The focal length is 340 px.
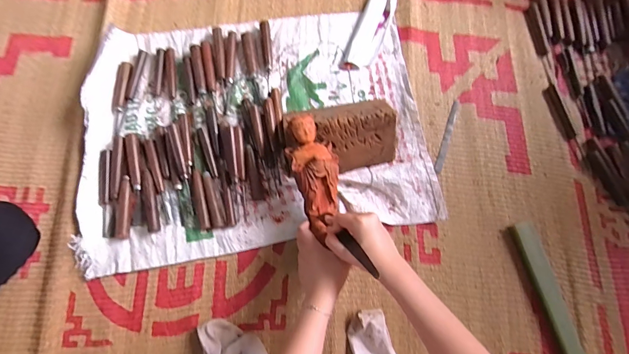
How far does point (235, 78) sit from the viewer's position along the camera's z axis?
2.288 feet

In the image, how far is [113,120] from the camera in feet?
2.189

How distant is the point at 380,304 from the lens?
0.613 meters

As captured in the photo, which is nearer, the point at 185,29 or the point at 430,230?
the point at 430,230

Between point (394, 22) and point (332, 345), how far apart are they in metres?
0.655

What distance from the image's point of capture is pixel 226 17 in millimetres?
735

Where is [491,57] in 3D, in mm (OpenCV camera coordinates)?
(378, -255, 720)

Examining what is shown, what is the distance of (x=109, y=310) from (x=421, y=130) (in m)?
0.667

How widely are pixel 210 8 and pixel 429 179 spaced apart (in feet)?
1.936

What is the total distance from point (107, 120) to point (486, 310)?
31.42 inches

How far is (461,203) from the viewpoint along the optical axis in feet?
2.147

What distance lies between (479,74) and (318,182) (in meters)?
0.433

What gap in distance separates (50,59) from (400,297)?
82.6cm

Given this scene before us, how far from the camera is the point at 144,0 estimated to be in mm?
750

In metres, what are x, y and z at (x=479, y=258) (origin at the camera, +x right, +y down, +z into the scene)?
(0.307, 0.152, 0.630)

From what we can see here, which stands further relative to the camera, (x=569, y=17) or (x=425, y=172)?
(x=569, y=17)

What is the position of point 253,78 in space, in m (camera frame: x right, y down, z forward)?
(-0.126, -0.204, 0.697)

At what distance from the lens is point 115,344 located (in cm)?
58.0

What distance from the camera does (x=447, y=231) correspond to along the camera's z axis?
25.32 inches

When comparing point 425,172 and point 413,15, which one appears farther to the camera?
point 413,15

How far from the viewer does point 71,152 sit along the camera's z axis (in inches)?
25.43
